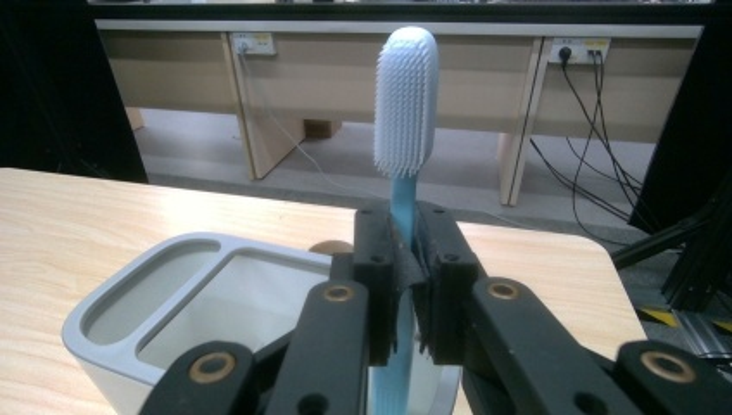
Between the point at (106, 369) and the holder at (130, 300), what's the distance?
4.5 cm
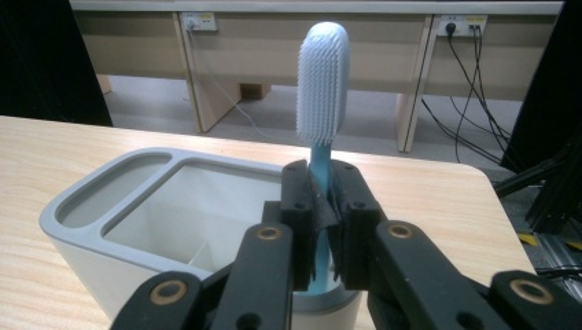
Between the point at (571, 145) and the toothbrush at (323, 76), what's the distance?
120.7 cm
